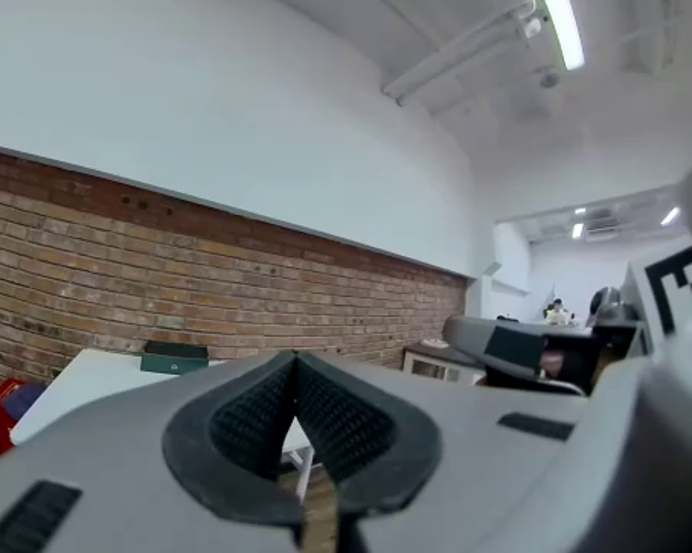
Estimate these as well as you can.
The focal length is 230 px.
[INFO] closer: the spot at (189, 366) or the spot at (377, 151): The spot at (189, 366).
[INFO] further back: the spot at (244, 128) or the spot at (467, 294): The spot at (467, 294).
[INFO] the spot at (415, 290) distance from viewpoint: 201 centimetres.
[INFO] dist the spot at (445, 311) to the spot at (445, 172): 145 centimetres.
